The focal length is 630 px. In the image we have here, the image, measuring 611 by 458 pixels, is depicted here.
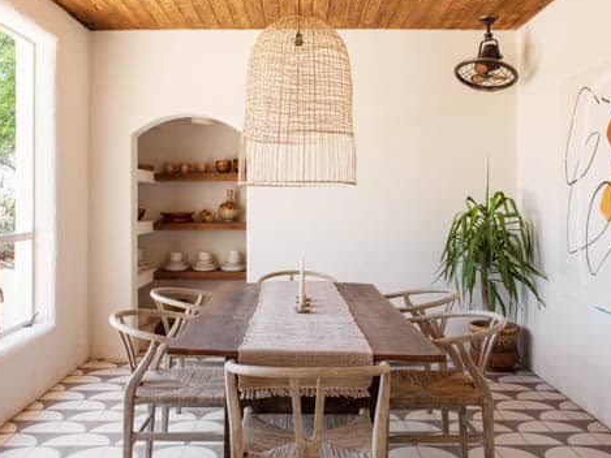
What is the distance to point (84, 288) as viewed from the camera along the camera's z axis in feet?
16.2

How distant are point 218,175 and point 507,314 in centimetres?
271

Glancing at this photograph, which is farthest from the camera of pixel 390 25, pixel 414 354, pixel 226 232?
pixel 226 232

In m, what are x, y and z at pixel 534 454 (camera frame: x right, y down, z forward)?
(1.16, 1.14, 3.18)

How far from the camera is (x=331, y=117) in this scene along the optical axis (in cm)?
305

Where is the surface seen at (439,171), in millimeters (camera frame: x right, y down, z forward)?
(1072, -463, 5047)

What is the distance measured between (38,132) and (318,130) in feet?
7.82

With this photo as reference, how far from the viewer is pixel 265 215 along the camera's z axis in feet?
16.6

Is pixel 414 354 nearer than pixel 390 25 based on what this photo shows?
Yes

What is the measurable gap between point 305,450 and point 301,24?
7.20 ft

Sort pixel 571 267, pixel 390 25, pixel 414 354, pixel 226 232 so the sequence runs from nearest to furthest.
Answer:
pixel 414 354
pixel 571 267
pixel 390 25
pixel 226 232

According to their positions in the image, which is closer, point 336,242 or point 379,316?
point 379,316

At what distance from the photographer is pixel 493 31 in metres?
5.03

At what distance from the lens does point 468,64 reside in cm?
478

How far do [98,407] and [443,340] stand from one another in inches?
90.2

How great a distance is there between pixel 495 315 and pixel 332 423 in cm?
98

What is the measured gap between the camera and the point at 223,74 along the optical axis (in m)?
5.03

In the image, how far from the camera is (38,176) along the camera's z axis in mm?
4362

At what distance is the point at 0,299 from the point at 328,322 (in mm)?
2217

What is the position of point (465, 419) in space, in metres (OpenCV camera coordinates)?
(0.72, 0.86, 2.84)

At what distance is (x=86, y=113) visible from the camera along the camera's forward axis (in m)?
5.00

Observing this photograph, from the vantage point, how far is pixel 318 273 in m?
4.60
